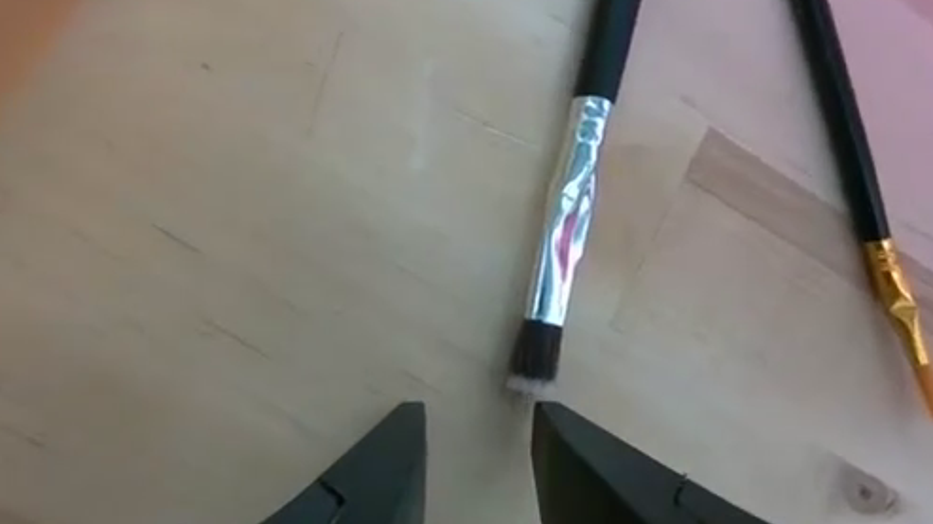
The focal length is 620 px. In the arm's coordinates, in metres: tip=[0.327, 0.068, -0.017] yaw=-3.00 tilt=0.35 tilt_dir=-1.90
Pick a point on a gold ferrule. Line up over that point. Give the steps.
Gold ferrule: at (888, 275)
Spot straight below the gripper: (483, 424)
Offset right in the image: about 0.083 m
Offset up in the image: about 0.027 m
Image right, in the arm's axes = (cos(yaw), sin(yaw)) = (cos(-3.00), sin(-3.00)) = (-0.990, -0.141)
Image up, in the arm's axes = (-sin(yaw), cos(yaw)) = (0.141, -0.990)
Move = offset right * image right + offset up * image up = 0.083 * (-0.990, -0.141) + 0.027 * (0.141, -0.990) = (-0.078, -0.038) m
New position = tip + move = (0.327, 0.068) + (-0.078, -0.038) = (0.249, 0.030) m
Length of the move = sqrt((-0.078)^2 + (-0.038)^2) = 0.087 m
Lined up before the move (within 0.02 m)? 0.087 >= 0.02, so no
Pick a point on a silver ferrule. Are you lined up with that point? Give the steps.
Silver ferrule: at (566, 197)
Spot straight below the gripper: (483, 424)
Offset right in the image: about 0.016 m
Offset up in the image: about 0.040 m
Image right, in the arm's axes = (cos(yaw), sin(yaw)) = (cos(-3.00), sin(-3.00)) = (-0.990, -0.141)
Image up, in the arm's axes = (-sin(yaw), cos(yaw)) = (0.141, -0.990)
Move = offset right * image right + offset up * image up = 0.016 * (-0.990, -0.141) + 0.040 * (0.141, -0.990) = (-0.010, -0.042) m
New position = tip + move = (0.327, 0.068) + (-0.010, -0.042) = (0.317, 0.026) m
Length of the move = sqrt((-0.010)^2 + (-0.042)^2) = 0.043 m
Lined up (within 0.02 m)? 0.043 >= 0.02, so no
